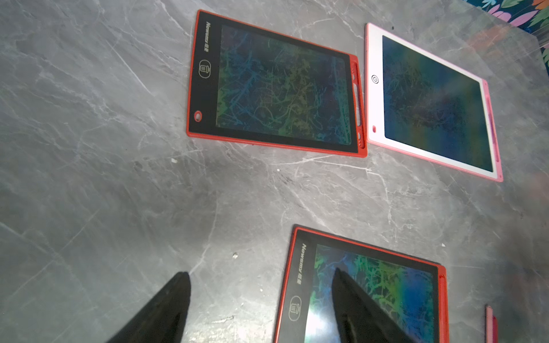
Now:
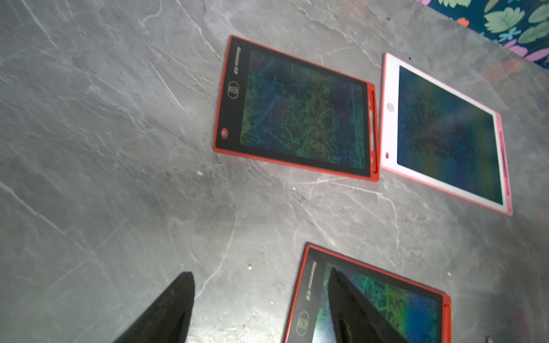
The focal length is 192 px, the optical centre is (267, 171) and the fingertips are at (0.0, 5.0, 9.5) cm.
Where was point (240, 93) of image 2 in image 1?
[212, 72]
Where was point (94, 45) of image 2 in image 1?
[41, 27]
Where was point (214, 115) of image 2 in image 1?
[186, 98]
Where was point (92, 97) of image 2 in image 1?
[44, 84]
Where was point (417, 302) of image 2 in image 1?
[412, 276]
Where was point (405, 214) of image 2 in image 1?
[395, 188]
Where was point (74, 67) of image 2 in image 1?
[20, 53]
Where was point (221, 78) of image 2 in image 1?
[191, 57]
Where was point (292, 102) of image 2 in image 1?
[270, 79]
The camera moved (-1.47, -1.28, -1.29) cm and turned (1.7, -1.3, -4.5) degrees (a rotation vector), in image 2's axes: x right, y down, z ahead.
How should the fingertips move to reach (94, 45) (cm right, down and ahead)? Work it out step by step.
Match in image 1: (41, 27)
Lens distortion: small
With the camera's turn undone = (41, 27) rotated by (-1.7, 1.3, 4.5) degrees = (67, 23)
Parallax in x = 67 - 94 = -27 px
Pixels from centre = 67 - 267 = -200 px
Depth = (focal length * move right - pixels from centre * move ahead) / parallax = (192 * (-1.47) - (-200) * (-1.29)) / (-27) = (-282.24 - 258) / (-27) = -540.24 / (-27) = 20.0 cm
Right of the camera: about -18.1 cm
Down from the camera: about -12.3 cm
From the fingertips = (right, down, depth) - fingertips = (-18.1, -12.3, 20.0) - (0.0, 5.0, 9.5) = (-18.1, -17.3, 10.5) cm
If I closed now, would that point be between the fingertips? no
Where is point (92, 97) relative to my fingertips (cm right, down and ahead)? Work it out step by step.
Match in image 1: (44, 84)
Lens distortion: small
With the camera's turn undone = (44, 84) rotated by (-1.7, 1.3, 4.5) degrees = (64, 77)
Parallax in x = 64 - 92 = -28 px
Pixels from centre = 64 - 267 = -203 px
Depth = (focal length * move right - pixels from centre * move ahead) / parallax = (192 * (-1.47) - (-203) * (-1.29)) / (-28) = (-282.24 - 261.87) / (-28) = -544.11 / (-28) = 19.4 cm
Right of the camera: about -17.7 cm
Down from the camera: about -7.1 cm
From the fingertips = (right, down, depth) - fingertips = (-17.7, -7.1, 19.4) - (0.0, 5.0, 9.5) = (-17.7, -12.1, 9.9) cm
If I closed now, would that point be between the fingertips? no
